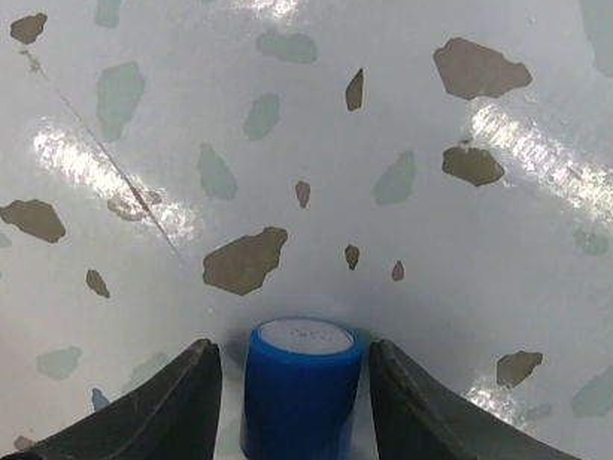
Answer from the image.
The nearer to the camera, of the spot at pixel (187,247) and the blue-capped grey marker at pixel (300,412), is the blue-capped grey marker at pixel (300,412).
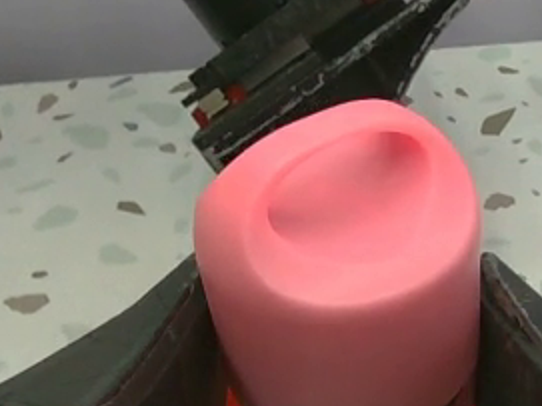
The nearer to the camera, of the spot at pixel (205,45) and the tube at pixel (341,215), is the tube at pixel (341,215).
